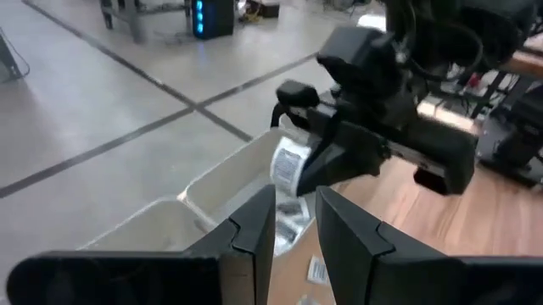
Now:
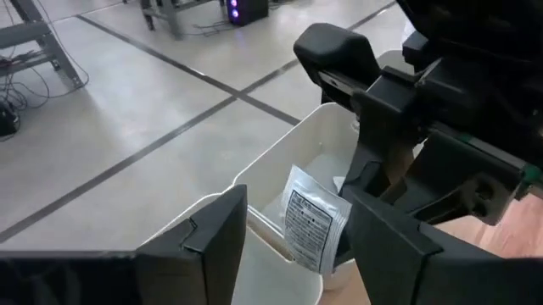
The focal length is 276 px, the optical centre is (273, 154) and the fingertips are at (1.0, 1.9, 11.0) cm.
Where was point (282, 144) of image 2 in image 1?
[235, 158]
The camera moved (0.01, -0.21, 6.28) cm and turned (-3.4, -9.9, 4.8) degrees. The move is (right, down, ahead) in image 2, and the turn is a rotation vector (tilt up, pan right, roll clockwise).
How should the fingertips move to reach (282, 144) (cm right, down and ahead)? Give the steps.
Same point in image 1: (235, 158)
Lens distortion: small
Corrected for the turn = (235, 158) rotated by (3.4, 9.9, -4.8) degrees = (283, 143)
Disparity in x = 283 - 282 = 1 px, too small to triangulate
Estimated depth ~ 32.3 cm
Right of the camera = (x - centre x) * depth / focal length = (282 - 273) * 32.3 / 276 = 1.1 cm
Down from the camera = (y - centre y) * depth / focal length = (144 - 154) * 32.3 / 276 = -1.2 cm
From the fingertips = (right, down, depth) - fingertips = (1.1, -1.2, 32.3) - (1.0, 1.9, 11.0) = (0.1, -3.1, 21.3) cm
Is that point where the fingertips would close? no
